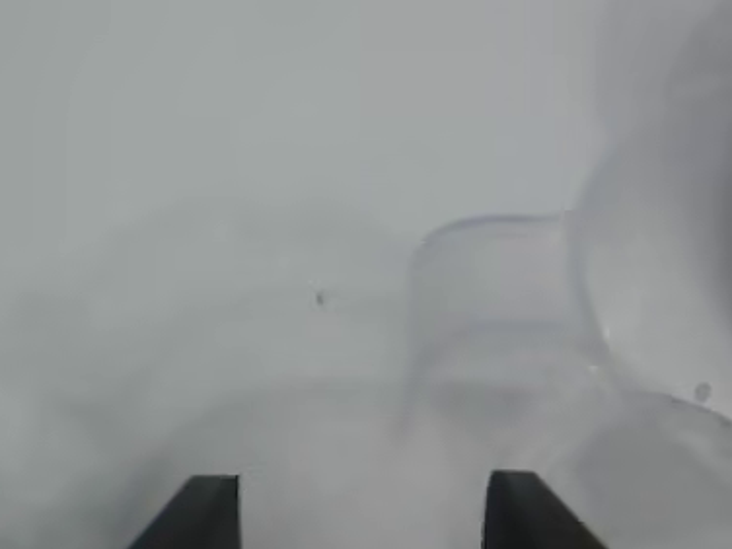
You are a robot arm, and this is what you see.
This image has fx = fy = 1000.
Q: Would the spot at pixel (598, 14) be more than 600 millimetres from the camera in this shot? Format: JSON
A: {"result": false}
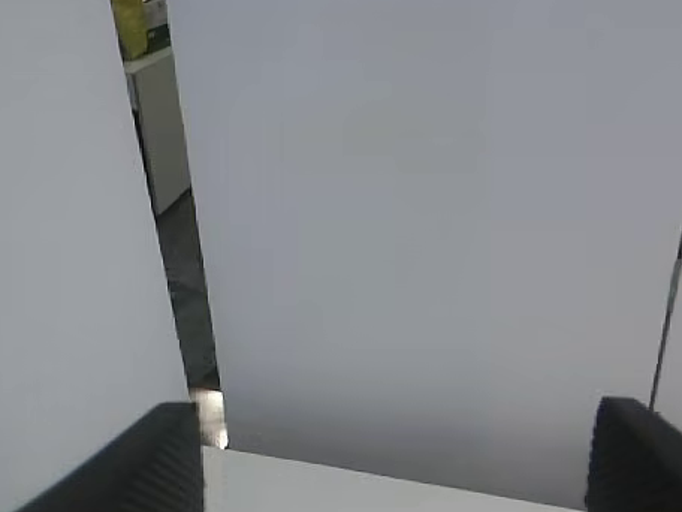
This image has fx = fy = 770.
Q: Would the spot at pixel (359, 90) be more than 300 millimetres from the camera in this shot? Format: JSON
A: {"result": true}
